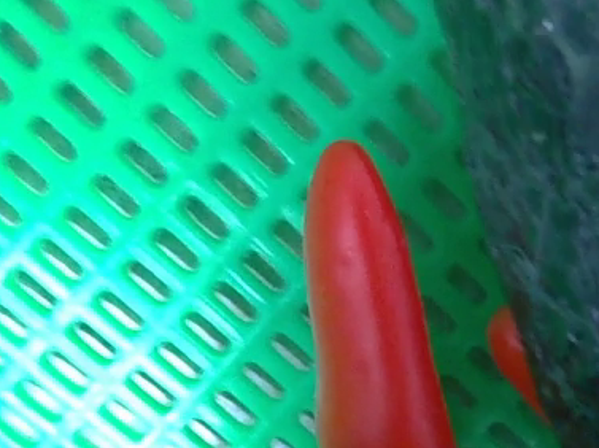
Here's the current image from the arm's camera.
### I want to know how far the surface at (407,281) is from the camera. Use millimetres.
87 mm.

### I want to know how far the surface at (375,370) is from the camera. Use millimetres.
81 mm.

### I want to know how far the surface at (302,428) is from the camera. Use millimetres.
120 mm.

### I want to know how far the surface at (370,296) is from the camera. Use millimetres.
84 mm.

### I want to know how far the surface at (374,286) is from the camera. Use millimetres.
84 mm.

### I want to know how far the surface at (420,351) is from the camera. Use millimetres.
84 mm.

